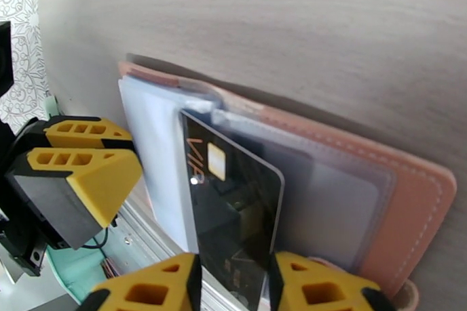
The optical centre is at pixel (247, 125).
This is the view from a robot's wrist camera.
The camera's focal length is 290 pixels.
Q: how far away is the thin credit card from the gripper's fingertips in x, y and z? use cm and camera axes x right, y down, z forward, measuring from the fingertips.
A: (-0.3, -2.8, 0.0)
